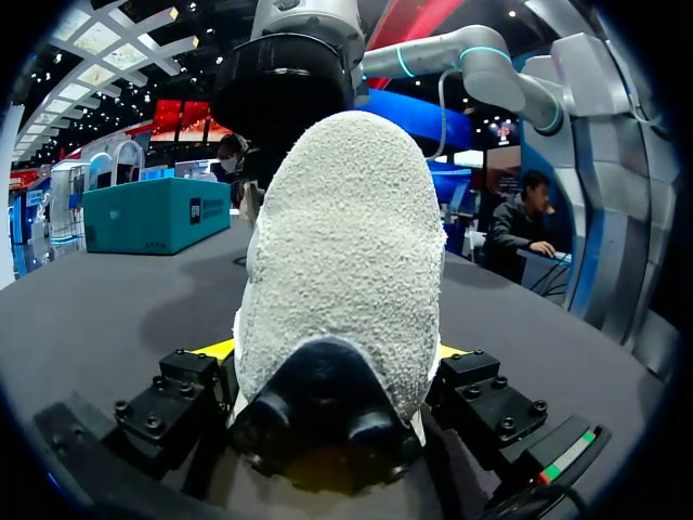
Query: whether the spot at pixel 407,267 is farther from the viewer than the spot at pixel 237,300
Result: no
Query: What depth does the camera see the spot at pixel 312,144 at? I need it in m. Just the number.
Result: 0.070
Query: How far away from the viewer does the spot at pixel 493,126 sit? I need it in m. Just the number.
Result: 3.090
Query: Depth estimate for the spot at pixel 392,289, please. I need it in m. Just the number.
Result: 0.063
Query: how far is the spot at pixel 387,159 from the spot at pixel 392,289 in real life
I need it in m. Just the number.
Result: 0.042
